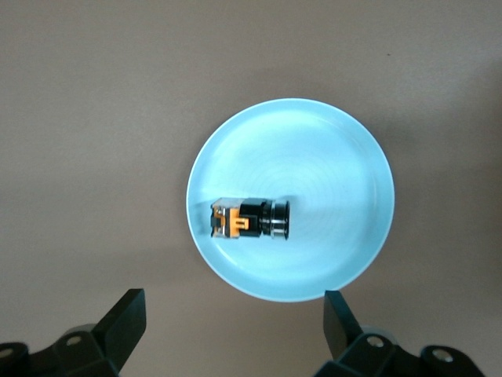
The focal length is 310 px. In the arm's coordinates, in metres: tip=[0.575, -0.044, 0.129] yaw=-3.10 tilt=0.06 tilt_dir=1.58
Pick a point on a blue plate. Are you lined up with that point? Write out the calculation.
Blue plate: at (299, 151)
Going straight down, the gripper lands at: (243, 236)
Gap right in the image ≈ 0.052 m
Gap up in the image ≈ 0.081 m
Image right, in the arm's axes = (cos(yaw), sin(yaw)) = (cos(-3.10), sin(-3.10)) = (-0.999, -0.042)
Image up, in the arm's axes = (-sin(yaw), cos(yaw)) = (0.042, -0.999)
Move = gap right × image right + gap up × image up = 0.052 × (-0.999, -0.042) + 0.081 × (0.042, -0.999) = (-0.049, -0.083) m
New position = tip + move = (0.575, -0.044) + (-0.049, -0.083) = (0.526, -0.127) m
Distance to move = √((-0.049)² + (-0.083)²) = 0.096 m
Lined up (within 0.02 m)? 0.096 ≥ 0.02, so no
